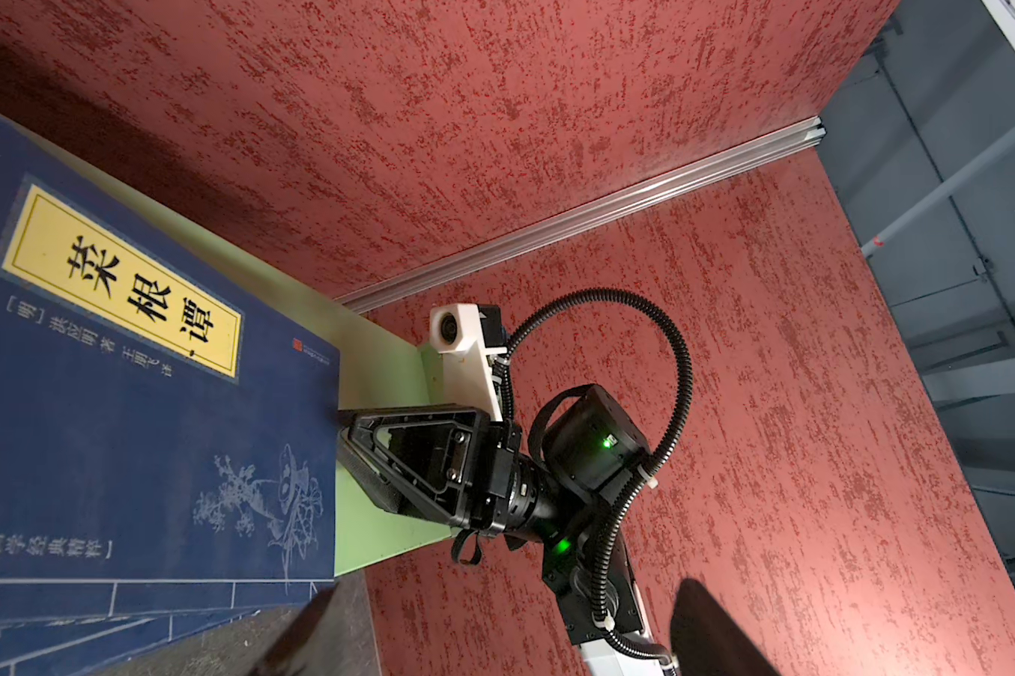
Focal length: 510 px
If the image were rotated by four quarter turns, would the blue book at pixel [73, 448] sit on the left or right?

Left.

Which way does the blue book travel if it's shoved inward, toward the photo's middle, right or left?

Right.

